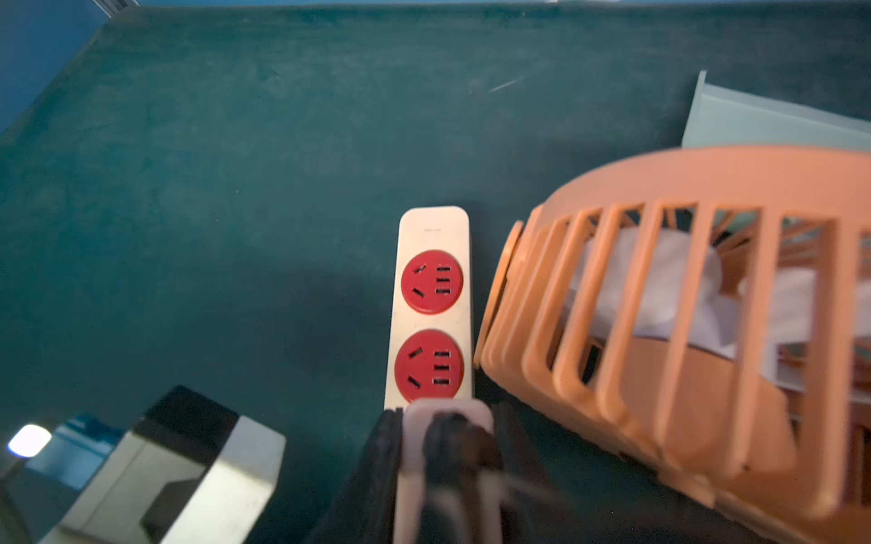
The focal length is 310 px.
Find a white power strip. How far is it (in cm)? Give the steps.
Position in the image: (431, 227)
Opposite edges: (392, 308), (470, 306)
Apparent span = sqrt((470 - 392)^2 + (308 - 306)^2) = 78 px
True span ≈ 4.6 cm
Depth = focal length * true span / apparent span = 310 * 4.6 / 78 = 18.3 cm
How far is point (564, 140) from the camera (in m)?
0.25
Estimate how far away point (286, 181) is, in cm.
27.3
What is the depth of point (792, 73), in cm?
24.3
